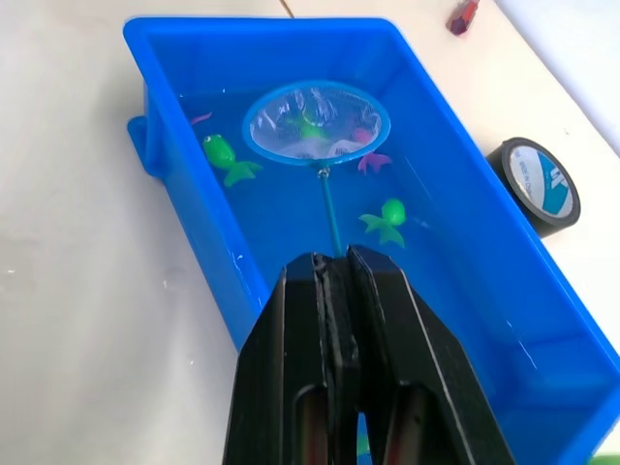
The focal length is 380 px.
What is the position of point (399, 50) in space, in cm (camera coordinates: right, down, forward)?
(6.8, -13.7, 29.1)

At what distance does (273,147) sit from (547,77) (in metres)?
0.549

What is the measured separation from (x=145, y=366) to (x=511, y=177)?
1.043 feet

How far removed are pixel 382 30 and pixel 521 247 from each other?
186 millimetres

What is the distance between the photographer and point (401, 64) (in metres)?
0.296

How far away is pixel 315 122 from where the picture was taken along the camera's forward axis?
20.9 cm

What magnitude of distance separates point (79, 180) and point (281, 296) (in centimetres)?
22.2

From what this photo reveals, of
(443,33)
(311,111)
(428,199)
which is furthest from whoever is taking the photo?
(443,33)

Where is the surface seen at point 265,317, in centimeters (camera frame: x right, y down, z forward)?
(-0.8, 1.5, 6.5)

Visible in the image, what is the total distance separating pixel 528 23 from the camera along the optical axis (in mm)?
603

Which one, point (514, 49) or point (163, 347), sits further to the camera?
point (514, 49)

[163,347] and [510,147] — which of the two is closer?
[163,347]

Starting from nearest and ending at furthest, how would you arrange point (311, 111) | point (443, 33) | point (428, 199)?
point (311, 111), point (428, 199), point (443, 33)

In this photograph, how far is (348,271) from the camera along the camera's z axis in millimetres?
80

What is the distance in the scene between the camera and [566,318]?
25.0 cm

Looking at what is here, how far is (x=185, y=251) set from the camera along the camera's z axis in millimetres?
240

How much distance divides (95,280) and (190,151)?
9.5cm

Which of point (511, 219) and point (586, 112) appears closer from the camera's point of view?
point (511, 219)

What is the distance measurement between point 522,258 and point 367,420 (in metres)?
0.241

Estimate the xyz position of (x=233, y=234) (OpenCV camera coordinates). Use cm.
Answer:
(-3.7, 0.3, 18.2)

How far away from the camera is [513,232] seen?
26.2cm

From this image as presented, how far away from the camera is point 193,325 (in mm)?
225

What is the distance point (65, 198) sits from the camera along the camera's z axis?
0.228 m
